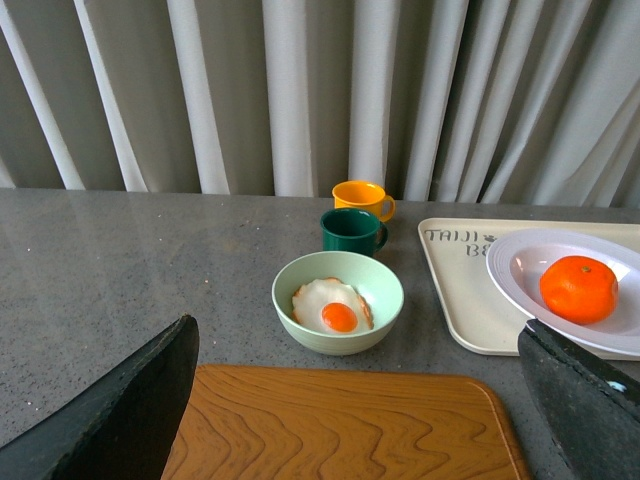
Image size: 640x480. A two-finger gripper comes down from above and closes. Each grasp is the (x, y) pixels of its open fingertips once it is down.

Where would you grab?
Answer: [[533, 275], [625, 310]]

